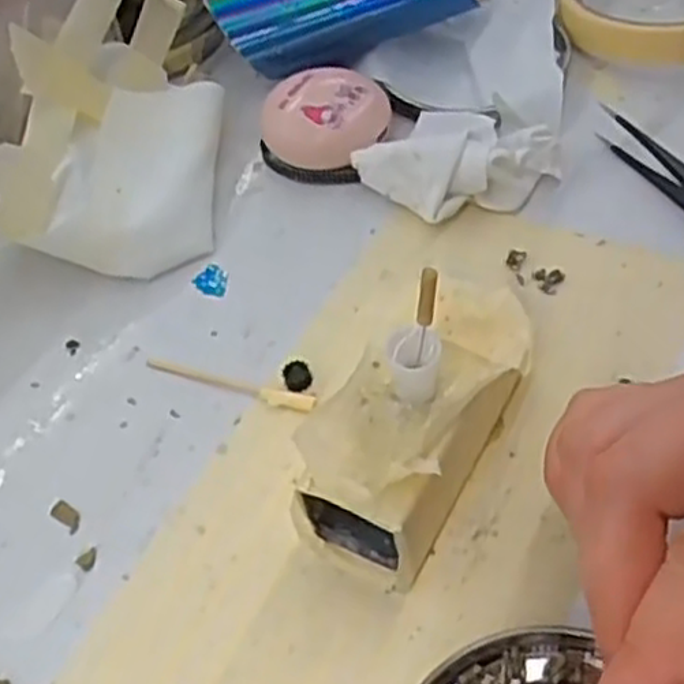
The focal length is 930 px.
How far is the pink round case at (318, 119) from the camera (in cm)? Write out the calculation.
Endpoints: (260, 118), (391, 118)
Real size ≈ 5.0 cm
Size in the image = 391 − 260 = 131 px
Depth = focal length × real size ÷ size in the image = 930 × 5.0 ÷ 131 = 35.5 cm
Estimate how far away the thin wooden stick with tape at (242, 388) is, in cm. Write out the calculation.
Endpoints: (149, 367), (314, 406)
Real size ≈ 5.3 cm
Size in the image = √((314 − 149)² + (406 − 367)²) = 170 px
Depth = focal length × real size ÷ size in the image = 930 × 5.3 ÷ 170 = 29.0 cm
